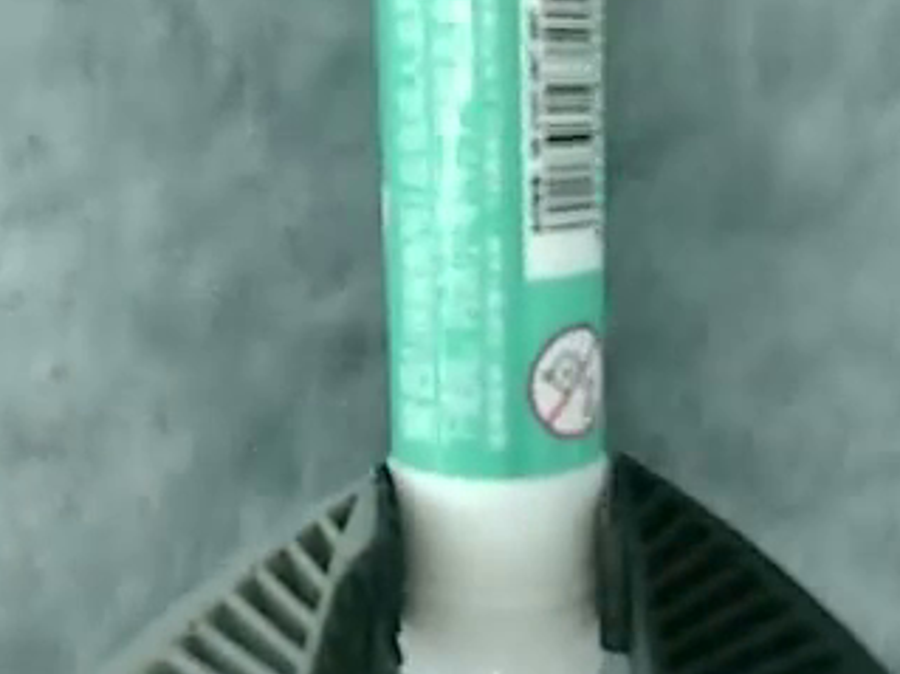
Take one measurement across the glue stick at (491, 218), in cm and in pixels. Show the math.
True size ≈ 1.8 cm
Edge pixels: (385, 218), (602, 218)
Size in pixels = 602 - 385 = 217 px
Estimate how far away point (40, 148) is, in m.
0.110
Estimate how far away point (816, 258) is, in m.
0.117
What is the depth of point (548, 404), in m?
0.109
